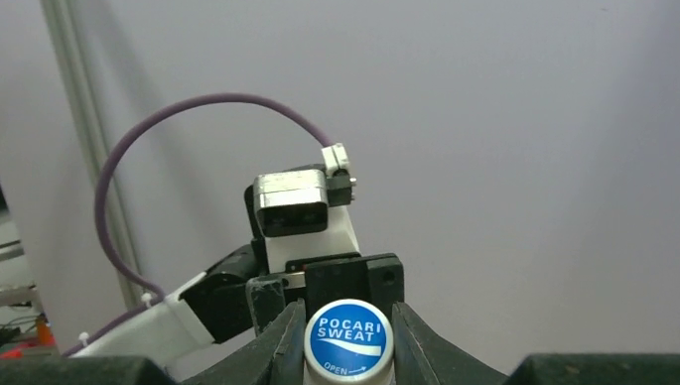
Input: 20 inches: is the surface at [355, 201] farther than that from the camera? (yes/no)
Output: yes
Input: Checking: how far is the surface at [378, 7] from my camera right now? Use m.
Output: 0.608
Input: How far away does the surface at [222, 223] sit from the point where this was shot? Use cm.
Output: 70.2
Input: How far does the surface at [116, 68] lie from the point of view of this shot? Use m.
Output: 0.658
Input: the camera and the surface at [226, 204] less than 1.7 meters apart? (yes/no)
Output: yes
